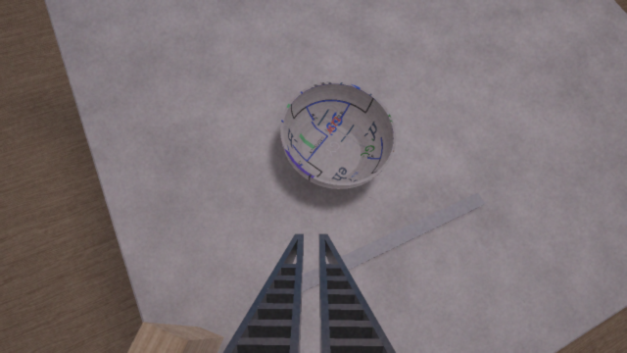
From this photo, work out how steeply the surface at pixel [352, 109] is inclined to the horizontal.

59°

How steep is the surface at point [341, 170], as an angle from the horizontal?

1°

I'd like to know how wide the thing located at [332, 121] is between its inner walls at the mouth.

11.8 cm

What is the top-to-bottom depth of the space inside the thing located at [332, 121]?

4.8 cm

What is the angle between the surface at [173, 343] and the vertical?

90°

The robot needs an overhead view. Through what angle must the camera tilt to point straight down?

23°

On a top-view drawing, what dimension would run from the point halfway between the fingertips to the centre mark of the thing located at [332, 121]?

16.4 cm

